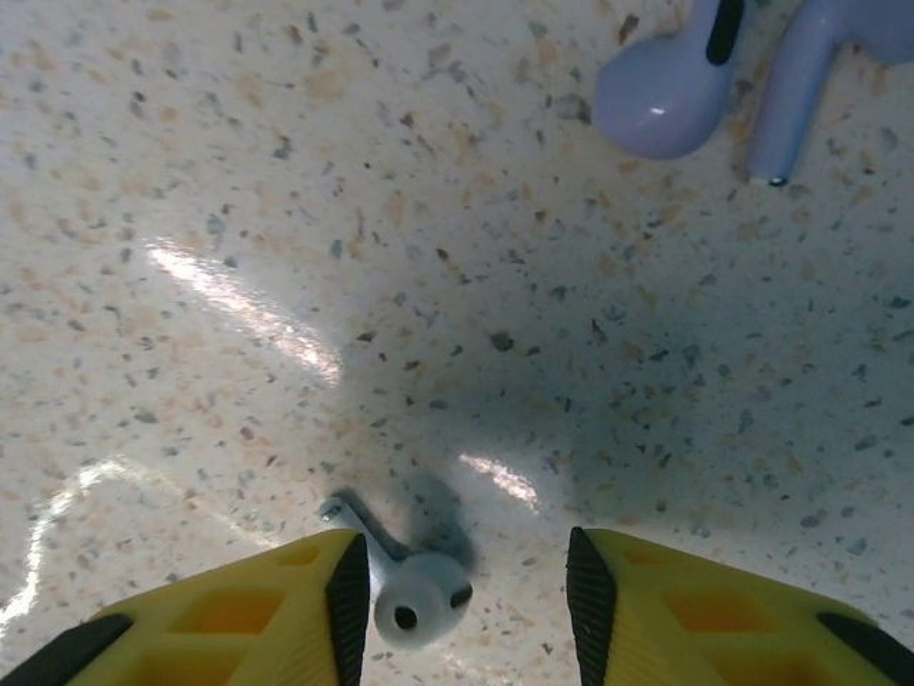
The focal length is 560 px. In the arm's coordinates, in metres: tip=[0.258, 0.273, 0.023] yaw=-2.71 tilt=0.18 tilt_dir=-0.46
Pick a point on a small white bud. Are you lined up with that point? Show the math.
Small white bud: pixel (417, 595)
Spot straight below the gripper: (474, 512)
Offset right in the picture ≈ -0.009 m
Offset up in the picture ≈ -0.010 m
Picture right, in the arm's axes = (cos(yaw), sin(yaw)) = (cos(-2.71), sin(-2.71)) = (-0.908, -0.418)
Picture up, in the arm's axes = (-sin(yaw), cos(yaw)) = (0.418, -0.908)
Move = offset right × picture right + offset up × picture up = -0.009 × (-0.908, -0.418) + (-0.010) × (0.418, -0.908) = (0.004, 0.013) m
New position = tip + move = (0.258, 0.273) + (0.004, 0.013) = (0.262, 0.286) m
Distance to move = √(0.004² + 0.013²) = 0.014 m
Lined up (within 0.02 m)? 0.014 < 0.02, so yes
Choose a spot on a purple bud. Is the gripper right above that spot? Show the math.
Purple bud: pixel (664, 95)
Spot straight below the gripper: (474, 512)
Offset right in the picture ≈ 0.026 m
Offset up in the picture ≈ 0.070 m
Picture right, in the arm's axes = (cos(yaw), sin(yaw)) = (cos(-2.71), sin(-2.71)) = (-0.908, -0.418)
Picture up, in the arm's axes = (-sin(yaw), cos(yaw)) = (0.418, -0.908)
Move = offset right × picture right + offset up × picture up = 0.026 × (-0.908, -0.418) + 0.070 × (0.418, -0.908) = (0.006, -0.074) m
New position = tip + move = (0.258, 0.273) + (0.006, -0.074) = (0.264, 0.199) m
Distance to move = √(0.006² + (-0.074)²) = 0.074 m
Lined up (within 0.02 m)? 0.074 ≥ 0.02, so no
